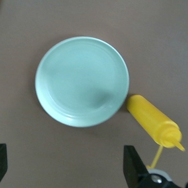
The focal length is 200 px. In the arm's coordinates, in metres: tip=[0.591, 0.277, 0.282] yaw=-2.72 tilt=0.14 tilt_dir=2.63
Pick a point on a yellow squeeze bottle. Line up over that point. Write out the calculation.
Yellow squeeze bottle: pixel (152, 118)
Going straight down, the gripper lands at: (62, 75)
Gap right in the image ≈ 0.162 m
Gap up in the image ≈ -0.065 m
Image right, in the arm's axes = (cos(yaw), sin(yaw)) = (cos(-2.72), sin(-2.72)) = (-0.912, -0.409)
Image up, in the arm's axes = (-sin(yaw), cos(yaw)) = (0.409, -0.912)
Move = gap right × image right + gap up × image up = 0.162 × (-0.912, -0.409) + (-0.065) × (0.409, -0.912) = (-0.174, -0.007) m
Goal = tip + move = (0.591, 0.277) + (-0.174, -0.007) = (0.417, 0.270) m
Distance to move = √((-0.174)² + (-0.007)²) = 0.174 m
Lined up before moving (within 0.02 m)? 0.174 ≥ 0.02, so no
